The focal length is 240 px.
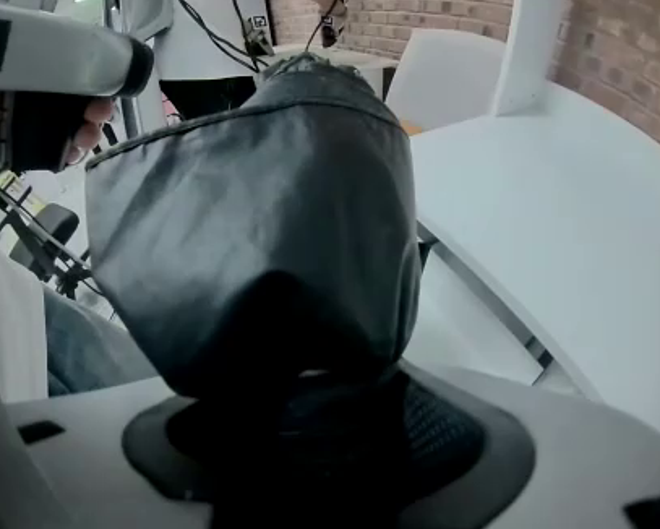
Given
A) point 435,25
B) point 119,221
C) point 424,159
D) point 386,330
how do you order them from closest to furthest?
point 119,221, point 386,330, point 424,159, point 435,25

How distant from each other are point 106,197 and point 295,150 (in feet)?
0.197

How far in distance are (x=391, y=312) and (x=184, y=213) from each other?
7.5 cm

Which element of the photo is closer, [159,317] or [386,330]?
[159,317]

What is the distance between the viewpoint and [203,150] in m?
0.060

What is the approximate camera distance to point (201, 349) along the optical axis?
6.8 centimetres

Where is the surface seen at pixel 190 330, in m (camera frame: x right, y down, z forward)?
(-0.041, 0.020, 0.066)

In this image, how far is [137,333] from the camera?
0.213ft

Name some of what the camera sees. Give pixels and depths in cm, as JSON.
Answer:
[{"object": "umbrella", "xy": [261, 234], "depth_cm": 6.4}]

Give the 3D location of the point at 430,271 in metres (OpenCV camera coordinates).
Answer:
(0.163, 0.013, 0.387)

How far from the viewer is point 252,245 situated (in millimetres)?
64

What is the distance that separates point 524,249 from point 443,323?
7.83 inches

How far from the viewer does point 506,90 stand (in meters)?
0.362

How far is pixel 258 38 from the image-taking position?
27.26 inches

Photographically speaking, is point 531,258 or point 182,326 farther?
point 531,258

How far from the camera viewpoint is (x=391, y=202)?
0.266ft

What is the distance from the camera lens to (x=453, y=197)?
0.271m

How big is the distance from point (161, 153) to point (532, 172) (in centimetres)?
43.5
